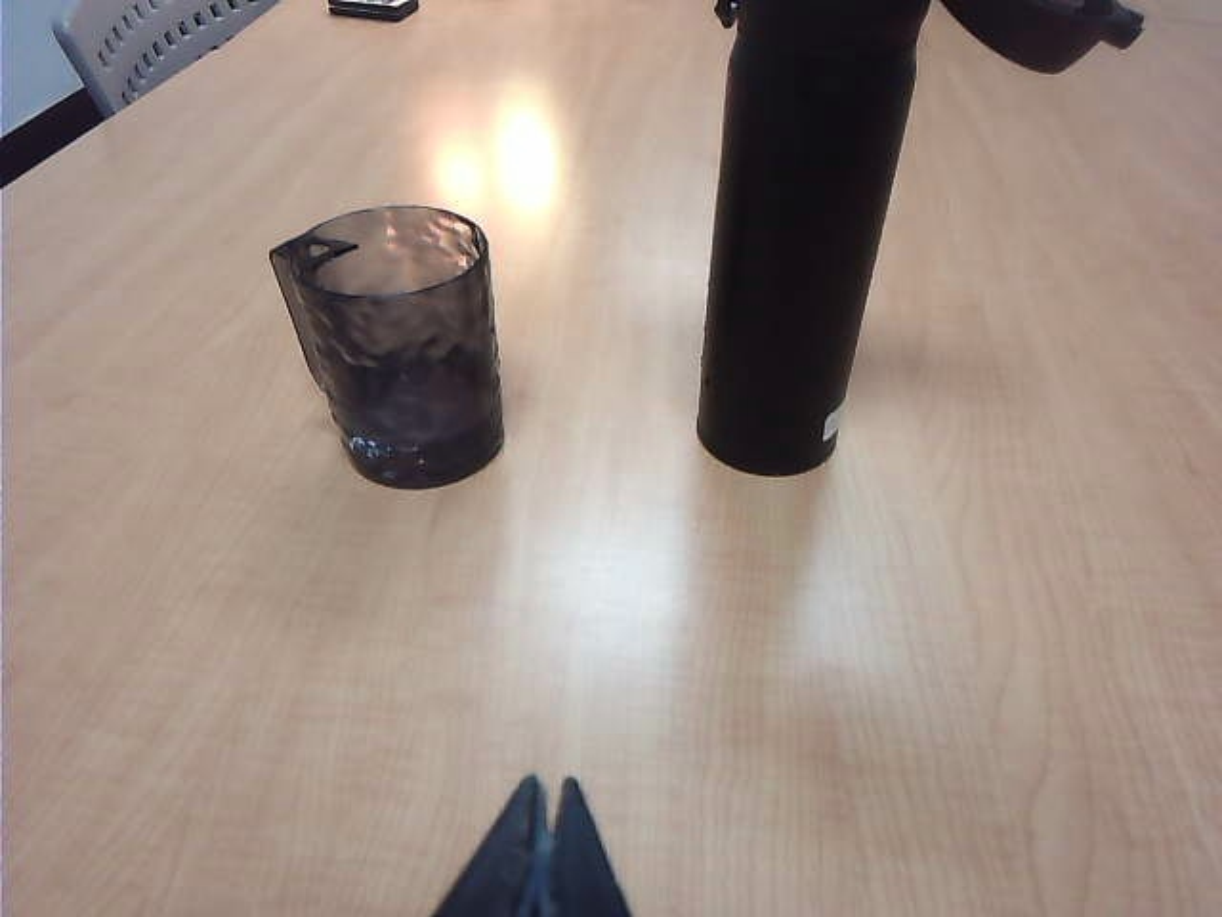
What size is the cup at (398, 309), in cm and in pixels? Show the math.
Physical span ~ 11.9 cm
Edges: (362, 209), (461, 478)
Span in the image = sqrt((461 - 362)**2 + (478 - 209)**2) = 287 px
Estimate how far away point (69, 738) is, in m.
0.288
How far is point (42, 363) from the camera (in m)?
0.448
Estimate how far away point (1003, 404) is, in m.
0.419
